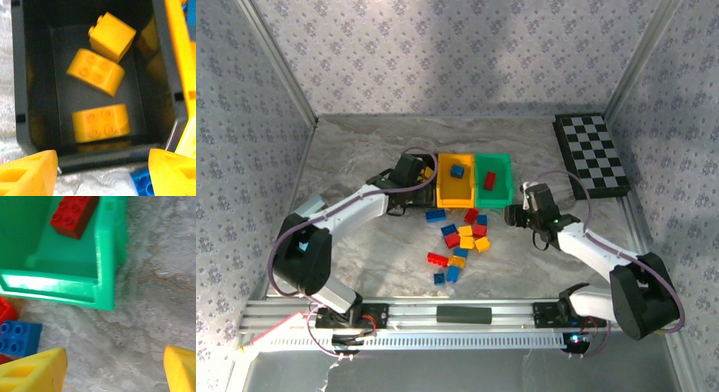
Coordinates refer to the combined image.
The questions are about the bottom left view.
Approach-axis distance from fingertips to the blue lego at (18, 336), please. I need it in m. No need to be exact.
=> Around 0.05 metres to go.
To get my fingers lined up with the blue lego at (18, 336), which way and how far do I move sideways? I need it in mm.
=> 92 millimetres left to line up with the blue lego at (18, 336).
